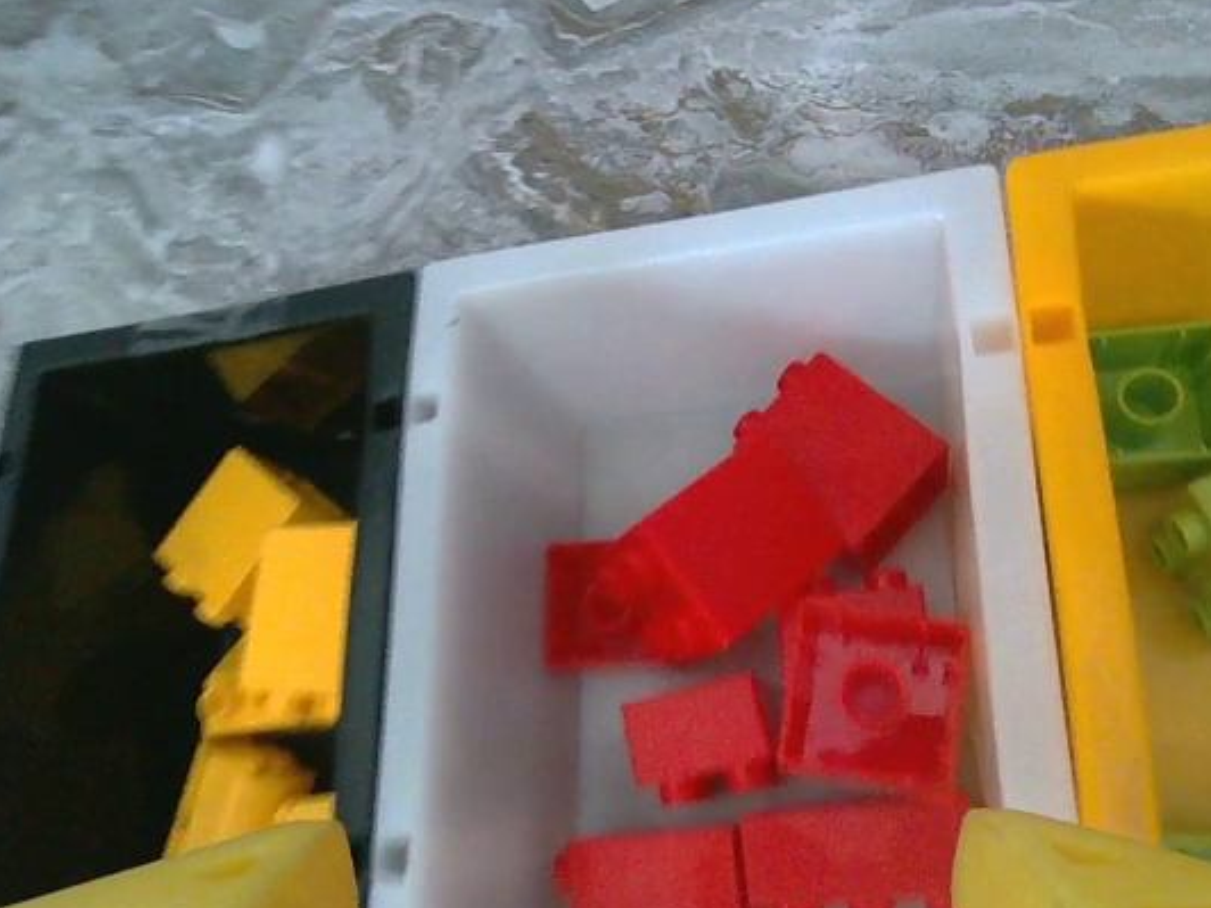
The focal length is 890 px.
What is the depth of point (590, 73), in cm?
29.7
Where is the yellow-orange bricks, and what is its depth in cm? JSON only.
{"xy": [265, 590], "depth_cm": 20.2}
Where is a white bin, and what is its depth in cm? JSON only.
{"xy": [597, 362], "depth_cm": 21.8}
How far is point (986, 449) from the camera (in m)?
0.150
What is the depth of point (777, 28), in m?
0.279
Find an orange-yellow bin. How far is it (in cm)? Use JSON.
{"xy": [1064, 545], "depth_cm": 14.1}
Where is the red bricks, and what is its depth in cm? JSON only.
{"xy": [745, 522], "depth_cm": 19.0}
